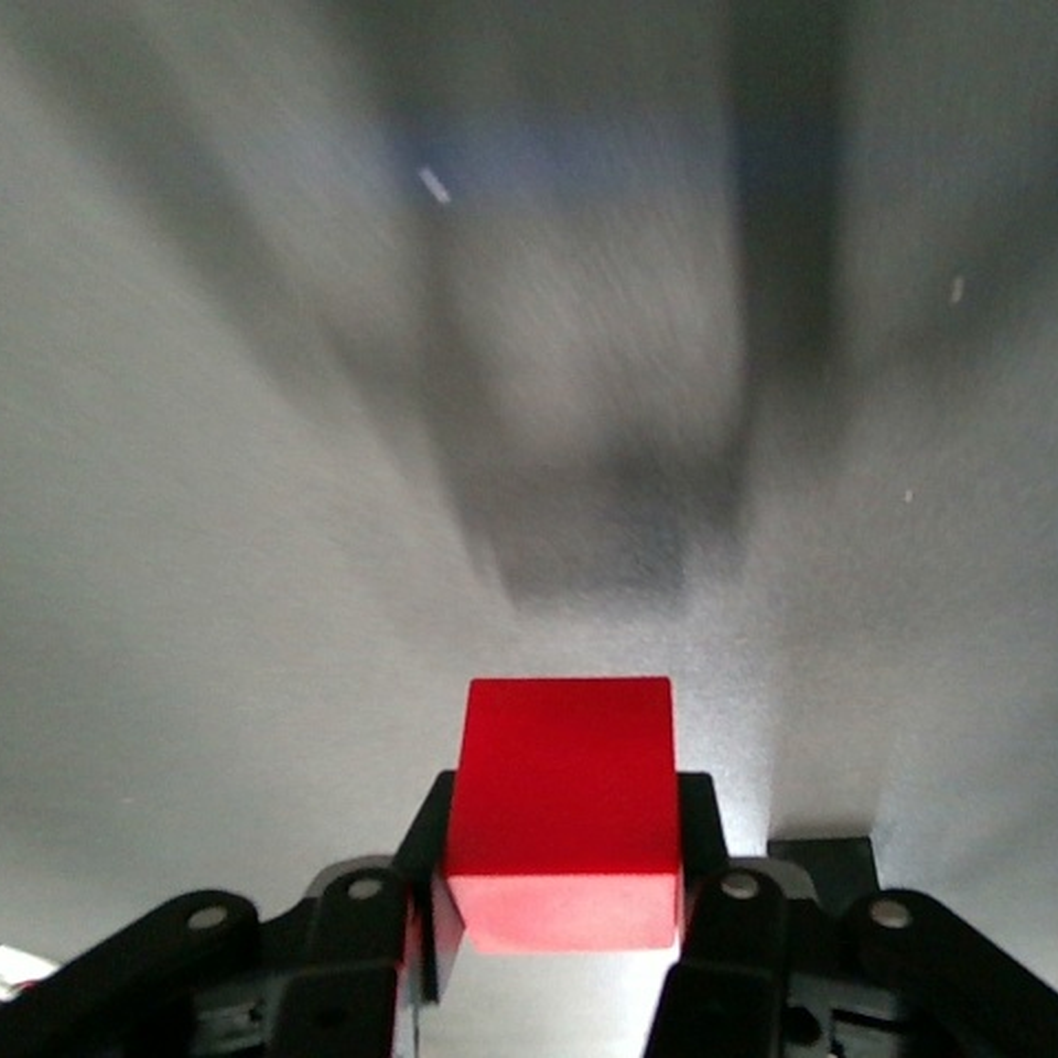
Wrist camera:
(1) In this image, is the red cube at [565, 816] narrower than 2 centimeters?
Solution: no
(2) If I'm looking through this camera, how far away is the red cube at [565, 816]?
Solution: ~12.9 centimeters
